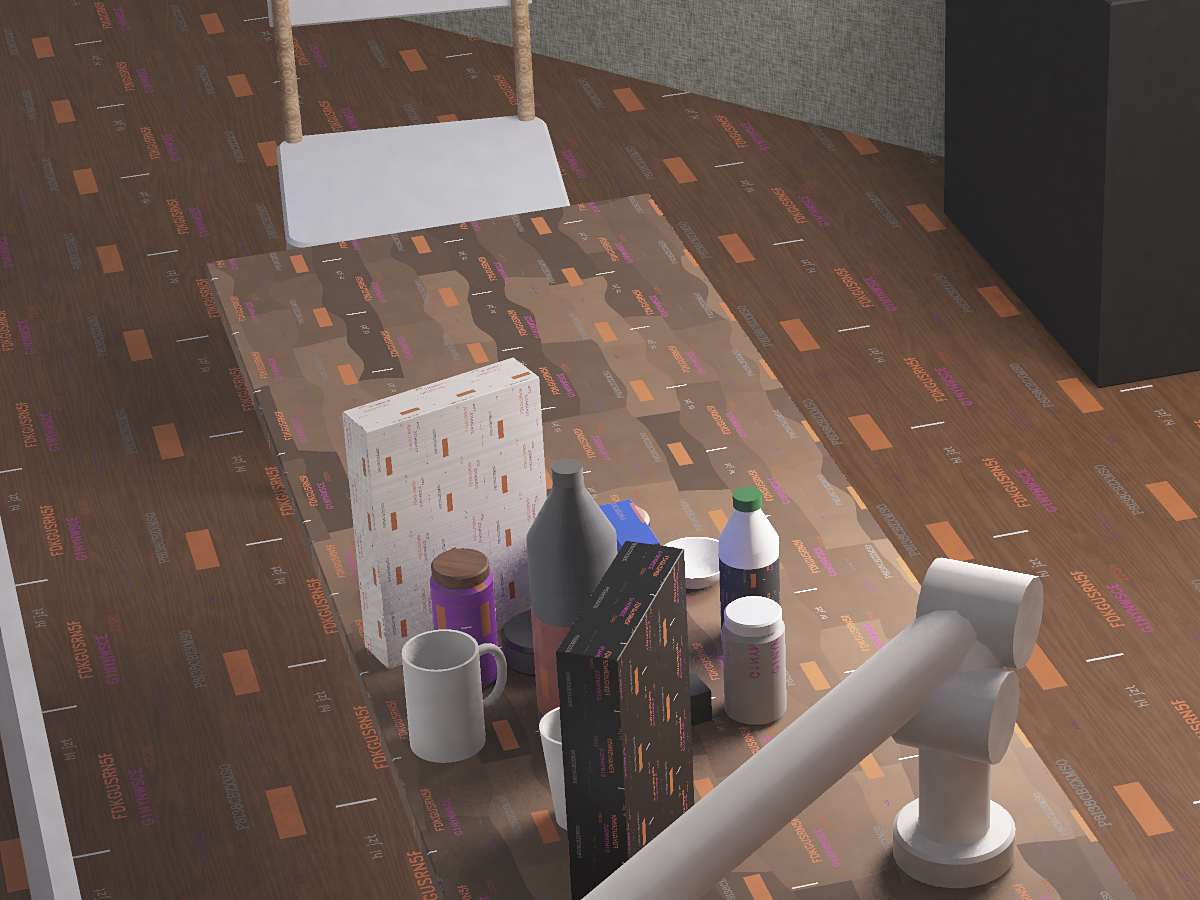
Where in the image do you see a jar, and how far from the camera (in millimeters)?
(466,600), 3240 millimeters

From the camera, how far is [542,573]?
10.142 feet

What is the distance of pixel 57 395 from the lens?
213.66 inches

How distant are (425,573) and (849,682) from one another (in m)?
0.593

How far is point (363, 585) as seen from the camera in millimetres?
3334

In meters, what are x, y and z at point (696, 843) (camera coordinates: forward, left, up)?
(2.804, -0.085, -0.346)

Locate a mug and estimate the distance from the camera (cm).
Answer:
[447,694], 315.0 cm

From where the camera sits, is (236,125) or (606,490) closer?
(606,490)

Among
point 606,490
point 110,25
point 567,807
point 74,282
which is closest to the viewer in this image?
point 567,807

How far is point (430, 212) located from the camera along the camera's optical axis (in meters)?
4.909

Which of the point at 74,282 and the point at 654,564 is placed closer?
the point at 654,564

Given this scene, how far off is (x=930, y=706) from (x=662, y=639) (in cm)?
25.2

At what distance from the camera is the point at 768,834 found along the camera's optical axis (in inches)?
111.67

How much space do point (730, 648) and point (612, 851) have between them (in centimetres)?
33.9

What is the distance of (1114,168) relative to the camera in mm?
5081

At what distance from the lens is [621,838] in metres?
2.901

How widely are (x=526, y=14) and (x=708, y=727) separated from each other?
214.0cm

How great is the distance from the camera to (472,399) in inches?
128.15

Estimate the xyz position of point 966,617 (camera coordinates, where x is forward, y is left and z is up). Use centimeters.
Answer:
(291.5, -33.5, -15.3)
